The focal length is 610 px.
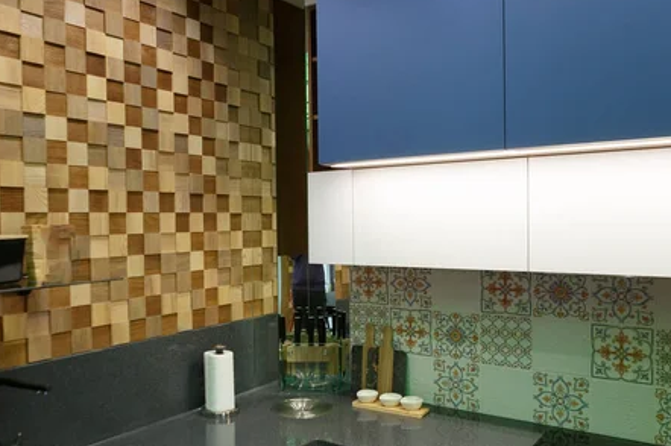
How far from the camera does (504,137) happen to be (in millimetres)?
1769

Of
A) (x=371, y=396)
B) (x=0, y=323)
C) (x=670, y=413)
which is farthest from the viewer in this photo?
(x=371, y=396)

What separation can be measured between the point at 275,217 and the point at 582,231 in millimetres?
1366

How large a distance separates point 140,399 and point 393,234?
1.05 m

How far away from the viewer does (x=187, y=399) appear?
224cm

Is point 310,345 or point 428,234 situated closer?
point 428,234

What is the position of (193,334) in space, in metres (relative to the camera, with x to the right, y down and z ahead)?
(-0.54, 0.43, 2.28)

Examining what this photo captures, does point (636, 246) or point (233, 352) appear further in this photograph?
point (233, 352)

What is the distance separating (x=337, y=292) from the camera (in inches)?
100

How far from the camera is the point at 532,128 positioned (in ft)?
5.68

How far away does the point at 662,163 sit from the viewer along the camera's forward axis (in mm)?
1653

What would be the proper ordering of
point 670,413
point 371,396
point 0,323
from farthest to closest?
1. point 371,396
2. point 670,413
3. point 0,323

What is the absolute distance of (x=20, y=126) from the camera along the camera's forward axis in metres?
1.71

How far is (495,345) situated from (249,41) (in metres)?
1.58

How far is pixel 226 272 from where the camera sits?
8.02 ft

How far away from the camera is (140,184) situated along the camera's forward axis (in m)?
2.09

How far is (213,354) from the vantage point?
7.28 feet

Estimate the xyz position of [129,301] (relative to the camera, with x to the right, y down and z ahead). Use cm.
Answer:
(-71, 27, 204)

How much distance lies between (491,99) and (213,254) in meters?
1.21

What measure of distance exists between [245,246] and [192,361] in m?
0.54

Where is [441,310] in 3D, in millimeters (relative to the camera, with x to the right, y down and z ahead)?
(397, 331, 2327)

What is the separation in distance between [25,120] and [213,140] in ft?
2.61

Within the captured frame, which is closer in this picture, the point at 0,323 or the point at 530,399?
the point at 0,323
